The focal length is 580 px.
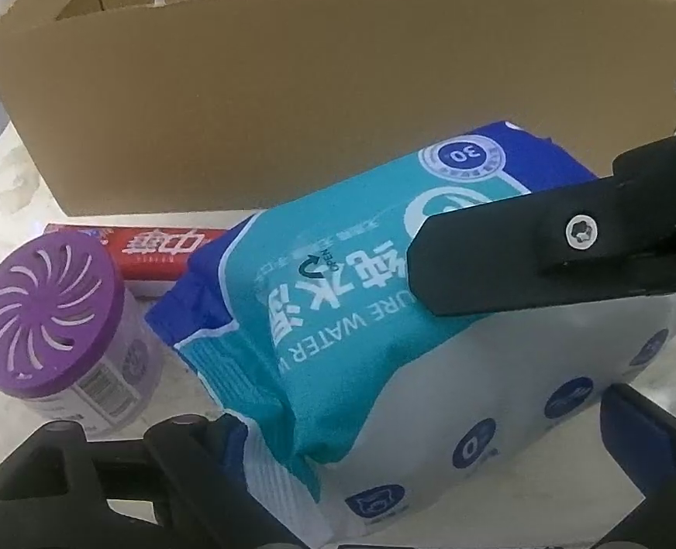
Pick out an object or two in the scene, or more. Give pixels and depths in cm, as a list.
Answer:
- open cardboard box (334, 101): 22.2 cm
- purple-lidded canister (46, 302): 18.0 cm
- red toothpaste carton (155, 248): 21.9 cm
- wipes pack (371, 302): 11.3 cm

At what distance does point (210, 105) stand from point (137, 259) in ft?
0.221

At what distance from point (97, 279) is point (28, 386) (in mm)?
43

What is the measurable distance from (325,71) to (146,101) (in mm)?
76

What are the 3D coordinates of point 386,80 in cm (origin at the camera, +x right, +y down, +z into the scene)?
(1.7, -7.4, 21.3)

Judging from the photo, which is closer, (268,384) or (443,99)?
(268,384)

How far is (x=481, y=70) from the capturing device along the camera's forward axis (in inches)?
8.11

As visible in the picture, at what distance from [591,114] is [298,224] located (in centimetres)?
15.0

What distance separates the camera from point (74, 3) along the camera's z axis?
254mm

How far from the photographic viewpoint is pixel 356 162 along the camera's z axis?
9.64 inches

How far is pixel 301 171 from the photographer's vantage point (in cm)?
25.2

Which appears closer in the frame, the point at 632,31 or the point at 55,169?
the point at 632,31

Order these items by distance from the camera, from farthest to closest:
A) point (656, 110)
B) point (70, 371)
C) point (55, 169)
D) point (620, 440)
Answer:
point (55, 169), point (656, 110), point (70, 371), point (620, 440)

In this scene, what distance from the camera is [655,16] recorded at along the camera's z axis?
0.174 metres

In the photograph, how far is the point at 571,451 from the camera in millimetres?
187

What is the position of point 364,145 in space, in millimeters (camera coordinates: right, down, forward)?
(10, -54, 238)

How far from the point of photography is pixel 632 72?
195 mm

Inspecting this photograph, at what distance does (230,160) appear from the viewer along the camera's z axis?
248 millimetres
